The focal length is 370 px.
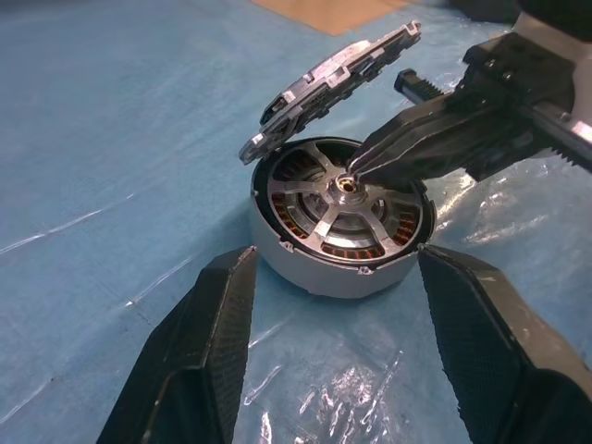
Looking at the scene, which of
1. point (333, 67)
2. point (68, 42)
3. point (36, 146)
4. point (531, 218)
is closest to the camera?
point (333, 67)

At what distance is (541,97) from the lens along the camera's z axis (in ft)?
0.48

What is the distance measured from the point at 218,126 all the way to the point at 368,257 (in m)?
0.16

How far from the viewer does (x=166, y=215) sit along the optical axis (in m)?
0.20

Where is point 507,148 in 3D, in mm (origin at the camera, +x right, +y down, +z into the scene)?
(98, -36, 170)

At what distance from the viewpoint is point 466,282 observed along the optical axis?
0.08m

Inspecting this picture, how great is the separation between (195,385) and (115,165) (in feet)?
0.64

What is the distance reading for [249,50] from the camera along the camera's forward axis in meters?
0.35

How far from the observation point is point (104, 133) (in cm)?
23.6

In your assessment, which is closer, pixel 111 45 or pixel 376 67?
pixel 376 67

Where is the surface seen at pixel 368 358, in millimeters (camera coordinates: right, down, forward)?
(31, 60, 163)

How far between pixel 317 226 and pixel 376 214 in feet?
0.10

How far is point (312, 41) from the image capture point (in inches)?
15.47

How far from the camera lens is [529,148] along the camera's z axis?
0.17 metres

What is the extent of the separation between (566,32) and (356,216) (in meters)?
0.12

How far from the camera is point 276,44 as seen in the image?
37.0 centimetres

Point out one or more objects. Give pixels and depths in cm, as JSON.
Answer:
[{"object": "housing", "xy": [314, 268], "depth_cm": 15.8}, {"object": "lid", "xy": [324, 82], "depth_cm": 13.2}, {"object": "rotor", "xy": [341, 211], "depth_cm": 17.0}]

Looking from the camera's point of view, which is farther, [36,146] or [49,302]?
[36,146]
